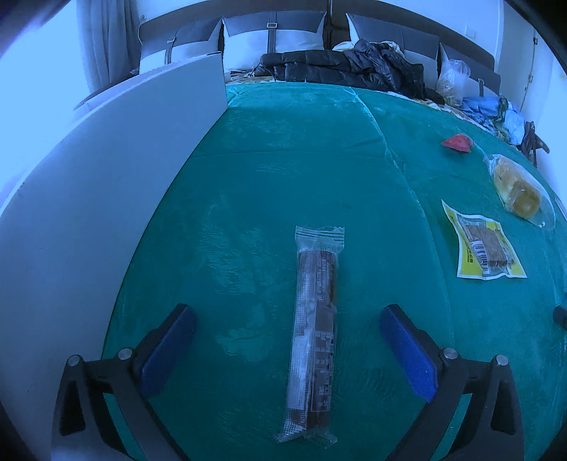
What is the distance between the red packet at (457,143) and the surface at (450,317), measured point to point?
25.0 cm

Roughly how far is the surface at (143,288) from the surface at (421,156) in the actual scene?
30.0 cm

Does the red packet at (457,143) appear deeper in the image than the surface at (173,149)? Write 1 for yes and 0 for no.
1

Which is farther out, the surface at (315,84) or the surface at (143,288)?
the surface at (315,84)

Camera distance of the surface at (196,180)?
17.6 cm

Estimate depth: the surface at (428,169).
19.4 cm

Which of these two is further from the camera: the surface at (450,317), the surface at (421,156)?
the surface at (421,156)

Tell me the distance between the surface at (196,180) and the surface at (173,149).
4.0 cm

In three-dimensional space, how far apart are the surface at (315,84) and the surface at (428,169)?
33.5 cm

